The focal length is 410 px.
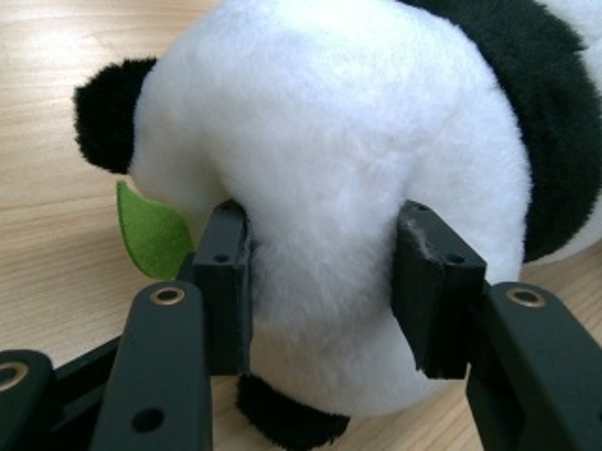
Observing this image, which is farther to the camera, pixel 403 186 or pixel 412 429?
pixel 412 429

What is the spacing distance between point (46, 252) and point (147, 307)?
0.358 ft

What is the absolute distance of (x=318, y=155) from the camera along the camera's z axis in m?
0.098

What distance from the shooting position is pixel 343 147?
98 mm

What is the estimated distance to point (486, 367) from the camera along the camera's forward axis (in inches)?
2.75

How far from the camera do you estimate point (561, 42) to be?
5.11 inches

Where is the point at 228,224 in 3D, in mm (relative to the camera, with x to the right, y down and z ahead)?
(-15, 0, 86)

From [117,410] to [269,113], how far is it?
0.070 metres

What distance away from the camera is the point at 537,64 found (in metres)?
0.124

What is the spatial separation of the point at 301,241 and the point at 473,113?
0.058 m

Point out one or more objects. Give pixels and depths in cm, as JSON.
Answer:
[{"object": "black ear", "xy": [102, 113], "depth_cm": 11.6}, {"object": "green felt leaf", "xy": [151, 230], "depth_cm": 12.4}]

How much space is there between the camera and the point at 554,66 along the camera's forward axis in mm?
126

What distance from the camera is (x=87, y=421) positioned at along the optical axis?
0.062 m

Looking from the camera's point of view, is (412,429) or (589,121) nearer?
(589,121)

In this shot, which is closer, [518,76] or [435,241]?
[435,241]

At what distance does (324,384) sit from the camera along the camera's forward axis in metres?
0.115

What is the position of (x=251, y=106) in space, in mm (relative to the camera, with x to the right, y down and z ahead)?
(-12, -28, 97)

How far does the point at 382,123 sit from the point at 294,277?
4.3 cm
